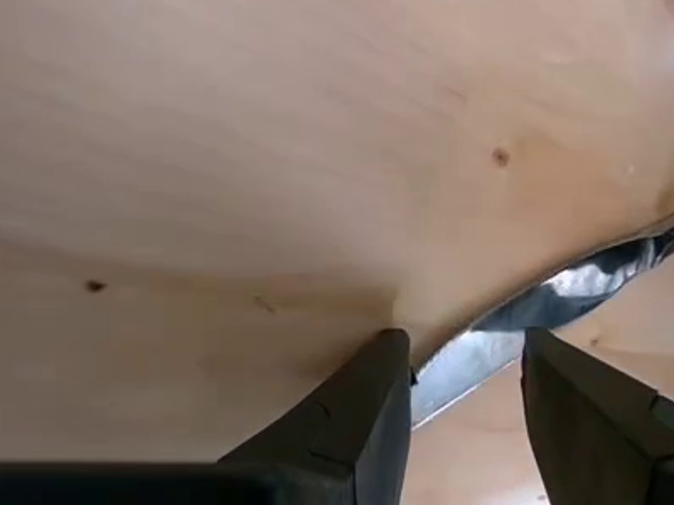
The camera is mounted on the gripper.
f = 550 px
- Measure point (314, 371) to point (614, 389), straight line.
a) 4.9 cm
b) 3.3 cm
- a) 4.9 cm
- I want to know how far point (26, 388) is from point (368, 56).
a) 32.5 cm
b) 6.4 cm
c) 18.9 cm
d) 11.1 cm
- b) 6.4 cm
- Q: distance between point (184, 91) and point (494, 204)?
a) 33.4 cm
b) 6.6 cm
c) 19.4 cm
d) 11.3 cm
- b) 6.6 cm
- Guess how far point (26, 388) is from the lens.
a) 1.7 cm
b) 3.5 cm
c) 7.1 cm
- c) 7.1 cm
- I want to know how far point (224, 21) is from the camera.
a) 7.1 cm
b) 5.0 cm
- a) 7.1 cm
- Checking: how far is point (614, 389) from my camera right now?
a) 7.1 cm
b) 4.5 cm
- a) 7.1 cm
